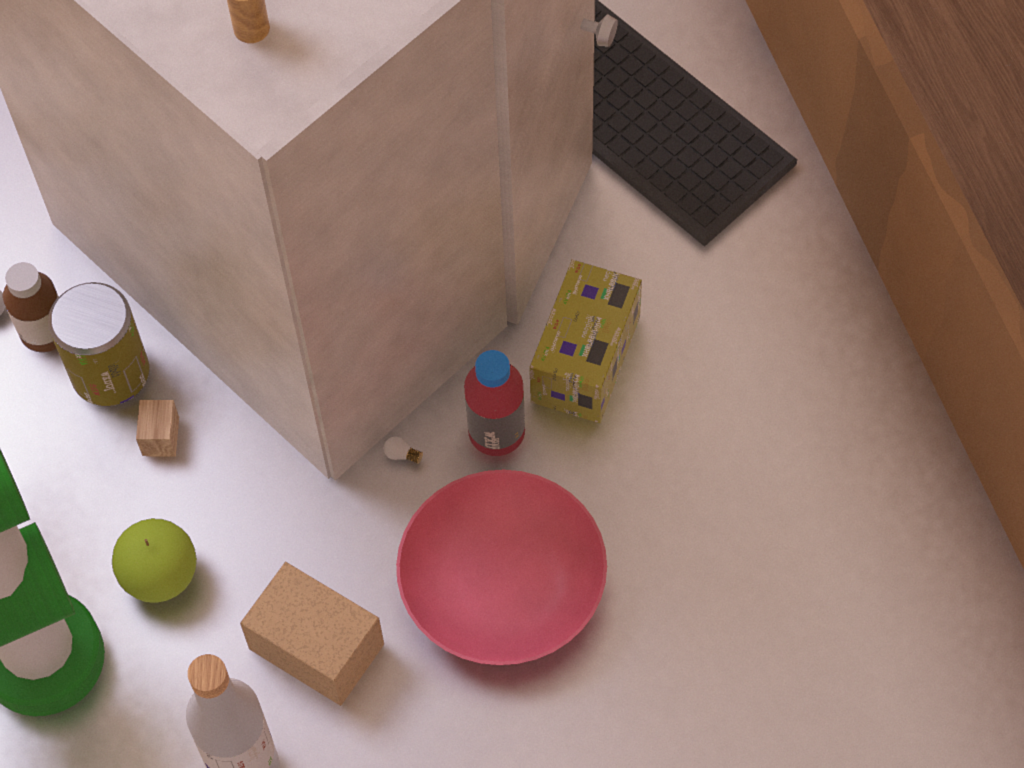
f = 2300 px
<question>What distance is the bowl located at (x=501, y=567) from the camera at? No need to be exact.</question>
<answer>2.0 m</answer>
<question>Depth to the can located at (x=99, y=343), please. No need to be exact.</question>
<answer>2.0 m</answer>
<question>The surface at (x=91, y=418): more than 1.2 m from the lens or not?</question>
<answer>Yes</answer>
